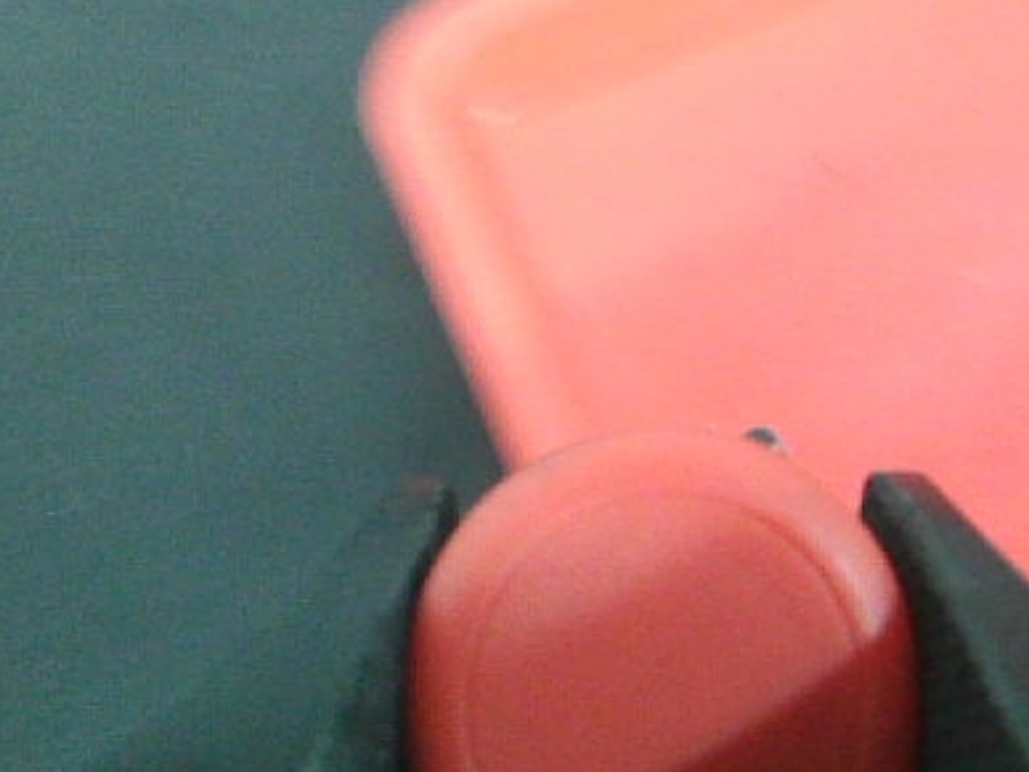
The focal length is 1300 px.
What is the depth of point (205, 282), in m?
0.377
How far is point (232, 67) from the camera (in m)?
0.407
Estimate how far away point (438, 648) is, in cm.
9.0
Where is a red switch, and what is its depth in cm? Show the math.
Position in the image: (659, 699)
Edges: (409, 684), (913, 684)
Size in pixels = 913 - 409 = 504 px
Real size ≈ 3.3 cm
Depth = focal length * real size / size in pixels = 1300 * 3.3 / 504 = 8.5 cm
